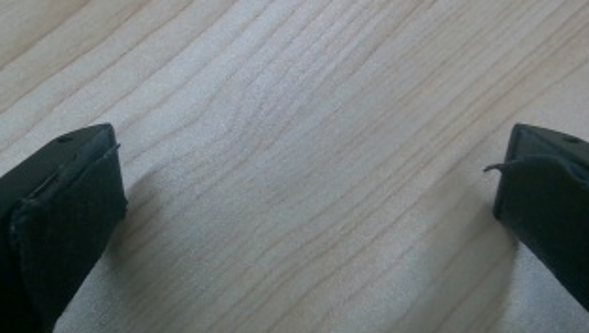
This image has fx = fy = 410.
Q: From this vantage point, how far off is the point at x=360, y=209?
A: 102 millimeters
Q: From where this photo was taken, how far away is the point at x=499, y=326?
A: 96 millimeters
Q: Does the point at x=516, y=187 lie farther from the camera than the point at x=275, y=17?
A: no
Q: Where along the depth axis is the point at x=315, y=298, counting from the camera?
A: 95 millimeters
